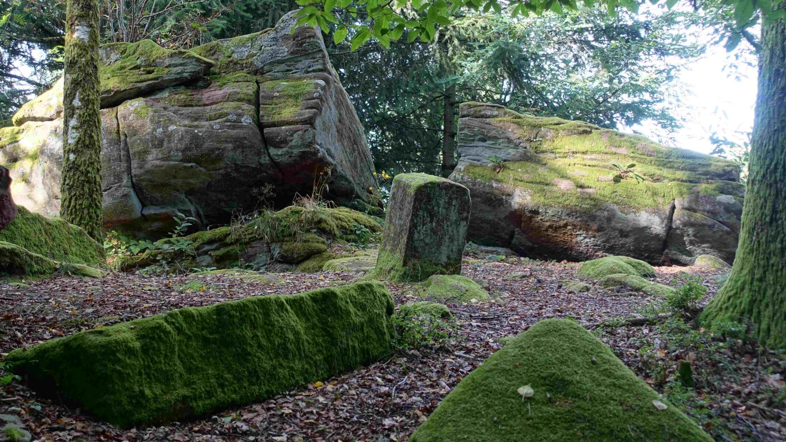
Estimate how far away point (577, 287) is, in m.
7.227
